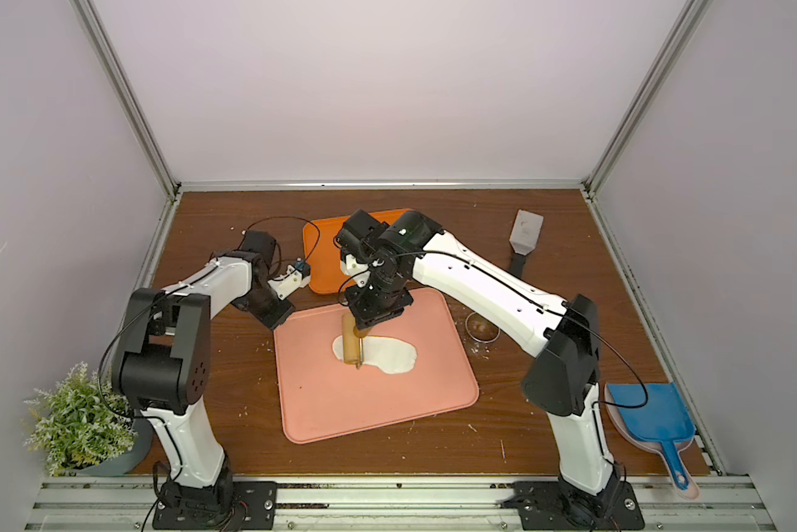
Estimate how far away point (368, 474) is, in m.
0.782
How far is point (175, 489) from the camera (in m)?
0.641
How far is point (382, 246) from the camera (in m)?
0.587
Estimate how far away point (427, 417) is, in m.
0.835
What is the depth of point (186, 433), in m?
0.559
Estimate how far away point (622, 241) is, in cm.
116.1
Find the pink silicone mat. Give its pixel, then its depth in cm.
(309, 373), 90.1 cm
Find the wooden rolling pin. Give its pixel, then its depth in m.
(351, 348), 0.858 m
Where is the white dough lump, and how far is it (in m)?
(395, 357), 0.910 m
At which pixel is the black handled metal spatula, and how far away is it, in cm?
(523, 238), 112.4 cm
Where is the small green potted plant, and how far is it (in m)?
(78, 424), 0.674 m
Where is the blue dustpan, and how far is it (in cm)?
(664, 424), 82.1 cm
